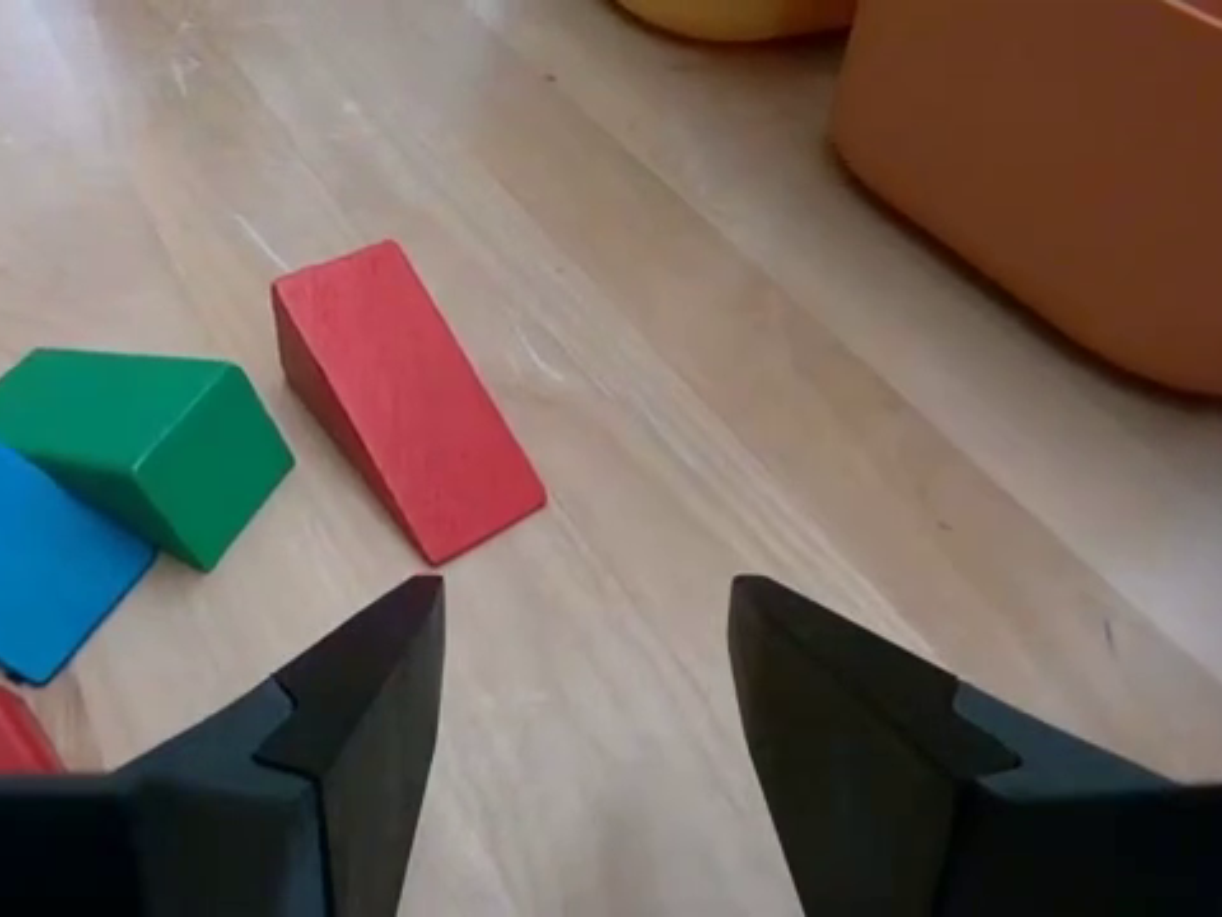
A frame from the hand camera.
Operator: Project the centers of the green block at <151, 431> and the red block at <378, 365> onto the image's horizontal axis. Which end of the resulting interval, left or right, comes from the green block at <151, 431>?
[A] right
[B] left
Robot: B
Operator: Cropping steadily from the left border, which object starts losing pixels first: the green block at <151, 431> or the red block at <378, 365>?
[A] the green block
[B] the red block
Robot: A
